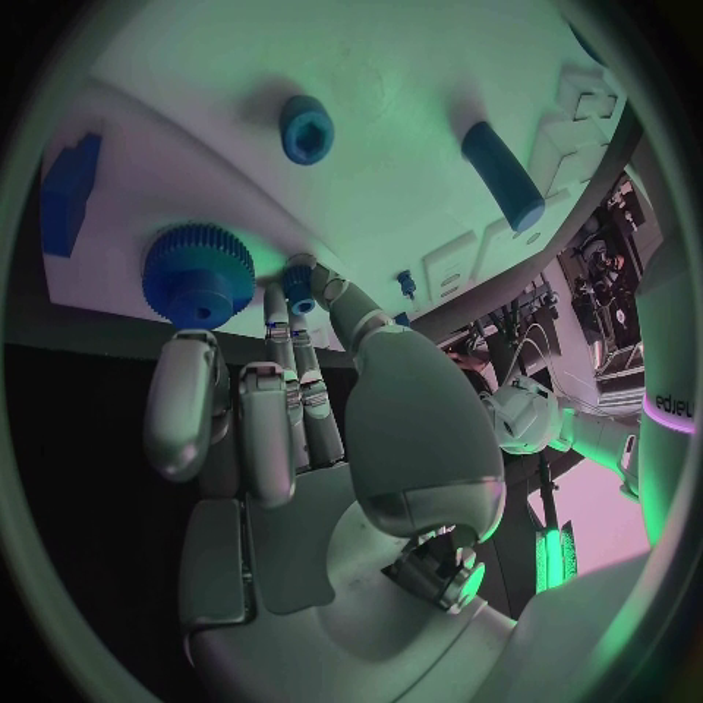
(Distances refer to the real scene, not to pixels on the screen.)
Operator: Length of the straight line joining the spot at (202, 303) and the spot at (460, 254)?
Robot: 19.4 centimeters.
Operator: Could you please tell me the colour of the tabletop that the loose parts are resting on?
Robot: White, with a greenish tint
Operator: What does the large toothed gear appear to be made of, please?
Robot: Plastic
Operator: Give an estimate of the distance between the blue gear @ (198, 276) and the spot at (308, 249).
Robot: 6.2 centimeters.
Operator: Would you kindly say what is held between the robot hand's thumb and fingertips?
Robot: A small blue gear
